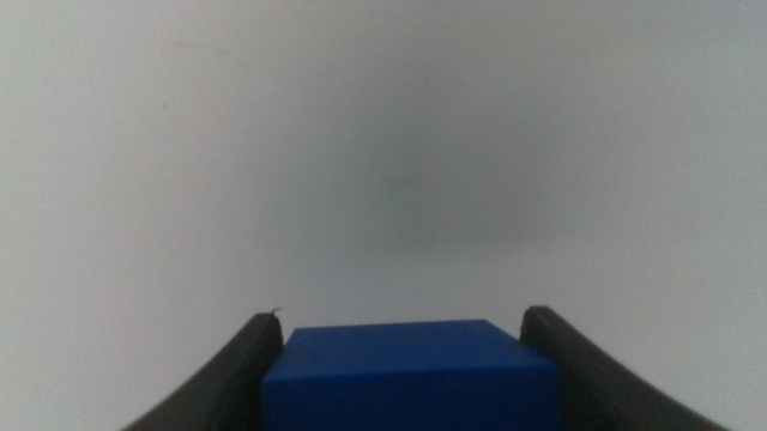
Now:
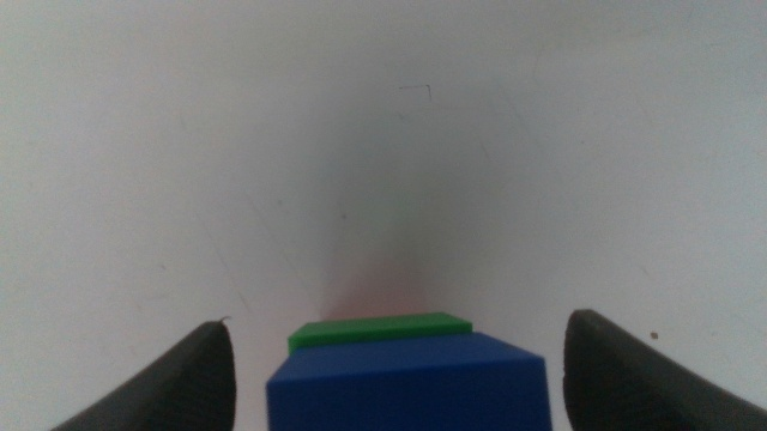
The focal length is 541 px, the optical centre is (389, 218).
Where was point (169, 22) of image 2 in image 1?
[653, 210]
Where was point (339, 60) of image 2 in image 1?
out of view
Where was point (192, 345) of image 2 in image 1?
on the gripper
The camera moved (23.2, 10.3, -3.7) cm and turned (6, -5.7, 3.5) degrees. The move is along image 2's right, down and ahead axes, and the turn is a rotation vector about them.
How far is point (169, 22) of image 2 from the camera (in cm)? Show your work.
Match in image 1: (653, 210)
Lens distortion: small
Corrected for the turn = (653, 210) rotated by (-6, 5.7, -3.5) degrees = (725, 249)
Disparity in x = 725 − 169 = 556 px
Pixels from centre = 725 − 389 = 336 px
Depth = (focal length × move right − pixels from centre × move ahead) / disparity = (541 × 23.2 − 336 × (-3.7)) / 556 = (12551.2 − (-1243.2)) / 556 = 13794.4 / 556 = 24.8 cm
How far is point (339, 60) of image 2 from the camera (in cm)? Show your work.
Match in image 1: out of view, so can't triangulate
Depth ≈ 25.2 cm
